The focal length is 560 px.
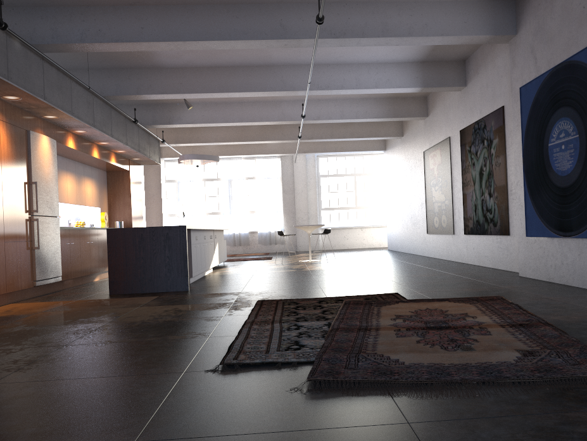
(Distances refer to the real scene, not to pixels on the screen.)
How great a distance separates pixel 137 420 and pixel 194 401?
0.31m

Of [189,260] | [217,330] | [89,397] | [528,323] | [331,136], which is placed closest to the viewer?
[89,397]

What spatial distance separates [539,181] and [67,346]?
598cm

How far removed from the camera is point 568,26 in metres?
6.46

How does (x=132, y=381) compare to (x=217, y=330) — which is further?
(x=217, y=330)

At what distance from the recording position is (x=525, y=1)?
24.8ft

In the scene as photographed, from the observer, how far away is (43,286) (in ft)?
28.9

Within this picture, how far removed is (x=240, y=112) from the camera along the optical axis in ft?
44.7

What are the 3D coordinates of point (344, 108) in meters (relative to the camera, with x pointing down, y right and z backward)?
(-2.74, 1.25, -13.66)

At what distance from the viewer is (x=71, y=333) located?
196 inches

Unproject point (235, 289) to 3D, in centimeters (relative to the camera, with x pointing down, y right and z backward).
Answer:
(100, -82, -809)

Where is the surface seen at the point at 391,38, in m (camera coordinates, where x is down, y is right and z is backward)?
(-2.57, 1.38, -7.92)

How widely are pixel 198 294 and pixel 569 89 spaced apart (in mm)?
5336

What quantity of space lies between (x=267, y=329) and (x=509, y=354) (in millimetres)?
1986

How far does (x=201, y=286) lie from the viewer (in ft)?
29.1

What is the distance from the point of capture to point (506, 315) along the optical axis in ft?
15.0

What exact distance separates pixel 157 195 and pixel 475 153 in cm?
1187

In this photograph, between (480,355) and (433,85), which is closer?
(480,355)

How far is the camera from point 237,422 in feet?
7.87

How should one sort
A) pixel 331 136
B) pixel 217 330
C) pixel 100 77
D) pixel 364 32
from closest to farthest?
pixel 217 330
pixel 364 32
pixel 100 77
pixel 331 136

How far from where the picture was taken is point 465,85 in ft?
35.4

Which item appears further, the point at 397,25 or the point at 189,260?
the point at 189,260

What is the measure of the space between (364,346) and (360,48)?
7.33 metres
